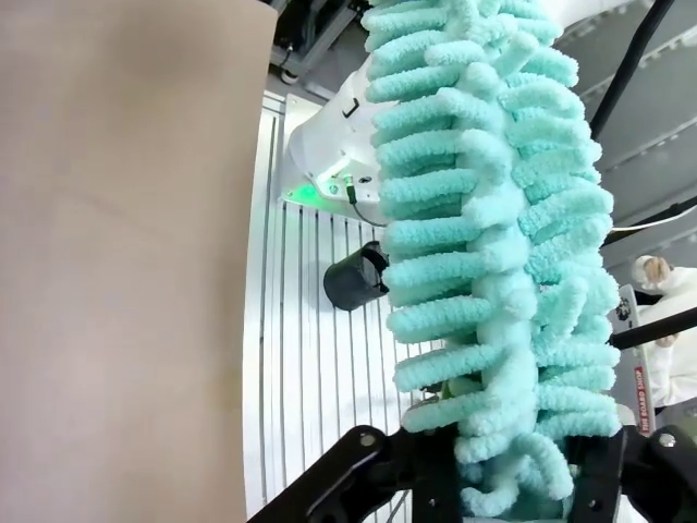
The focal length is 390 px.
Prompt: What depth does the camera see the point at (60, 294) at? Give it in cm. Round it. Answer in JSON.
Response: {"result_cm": 23}

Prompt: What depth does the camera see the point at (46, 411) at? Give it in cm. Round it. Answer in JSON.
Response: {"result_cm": 20}

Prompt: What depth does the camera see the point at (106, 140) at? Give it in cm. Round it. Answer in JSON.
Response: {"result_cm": 26}

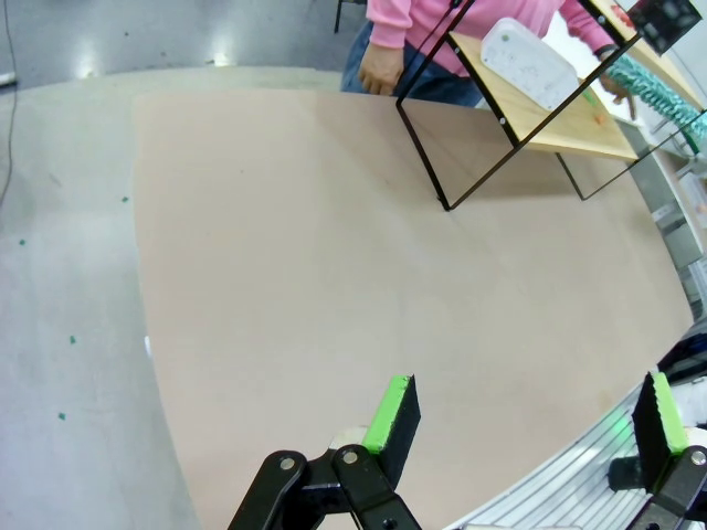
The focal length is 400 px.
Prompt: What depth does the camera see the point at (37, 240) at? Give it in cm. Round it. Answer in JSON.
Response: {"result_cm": 88}

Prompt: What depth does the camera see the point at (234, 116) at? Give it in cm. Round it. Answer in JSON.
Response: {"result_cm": 47}

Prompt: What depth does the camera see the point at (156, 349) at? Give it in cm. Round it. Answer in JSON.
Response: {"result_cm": 31}

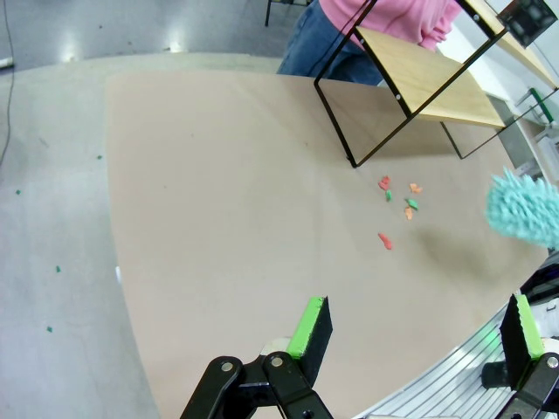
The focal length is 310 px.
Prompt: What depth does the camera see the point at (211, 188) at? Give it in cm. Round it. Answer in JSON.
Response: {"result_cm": 42}

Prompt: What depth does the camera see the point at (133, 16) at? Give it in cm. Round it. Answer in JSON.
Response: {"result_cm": 141}

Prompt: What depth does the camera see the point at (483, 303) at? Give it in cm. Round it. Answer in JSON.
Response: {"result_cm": 61}

